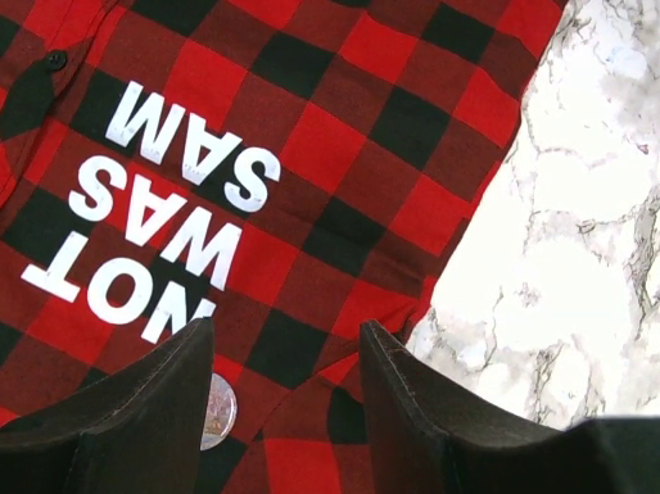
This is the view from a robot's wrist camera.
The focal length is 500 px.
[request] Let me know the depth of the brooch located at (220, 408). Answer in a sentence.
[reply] The brooch located at (220, 408) is at a depth of 271 millimetres.
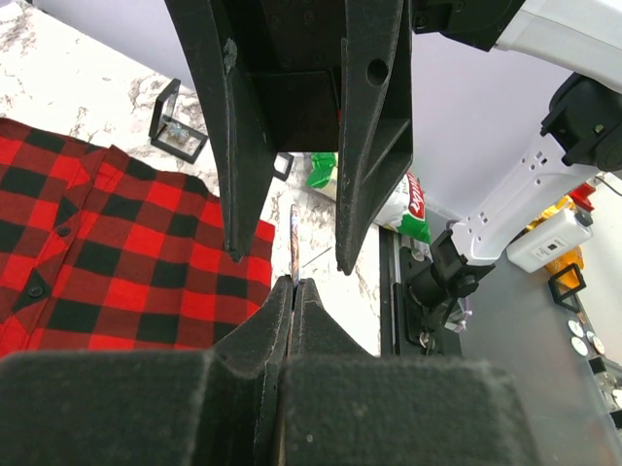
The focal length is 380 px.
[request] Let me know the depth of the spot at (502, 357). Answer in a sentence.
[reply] The spot at (502, 357) is at a depth of 675 millimetres.
